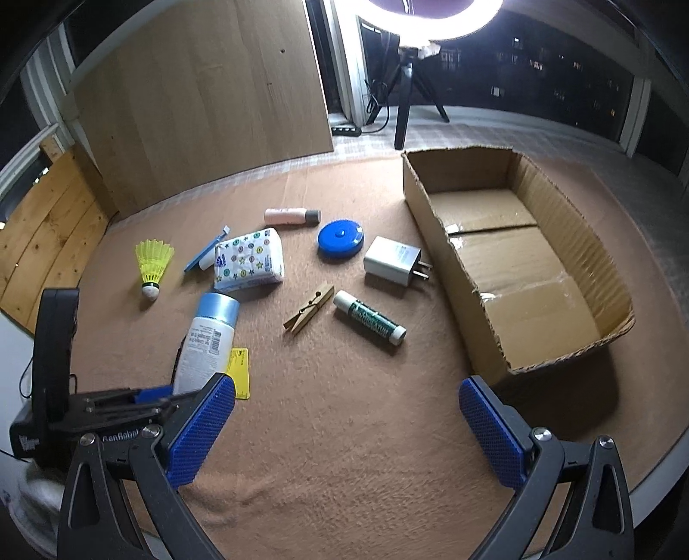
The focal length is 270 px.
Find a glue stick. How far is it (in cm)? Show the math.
Location: (357, 309)
Edge pixels: (335, 295), (403, 339)
Size in the image = √((403 - 335)² + (339 - 295)²) = 81 px
Actual size ≈ 7.2 cm
Depth = focal length × actual size / size in the image = 270 × 7.2 / 81 = 24.0 cm
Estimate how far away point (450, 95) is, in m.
0.429
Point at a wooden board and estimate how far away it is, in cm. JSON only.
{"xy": [214, 90], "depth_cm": 30.8}
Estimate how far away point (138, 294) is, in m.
0.310
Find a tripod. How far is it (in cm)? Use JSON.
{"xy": [408, 74], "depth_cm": 31.5}
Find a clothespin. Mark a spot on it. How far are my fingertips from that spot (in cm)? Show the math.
Where the fingertips would meet: pixel (347, 372), depth ≈ 12.9 cm
Clothespin: pixel (324, 292), depth ≈ 24.6 cm
Forward = object depth - fingertip depth = 24.6 - 12.9 = 11.7 cm
Right of the fingertips ≈ -2.1 cm
Down from the fingertips ≈ -4.3 cm
Distance = √(forward² + right² + down²) = √(11.7² + (-2.1)² + (-4.3)²) = 12.6 cm
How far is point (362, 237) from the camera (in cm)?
27.7
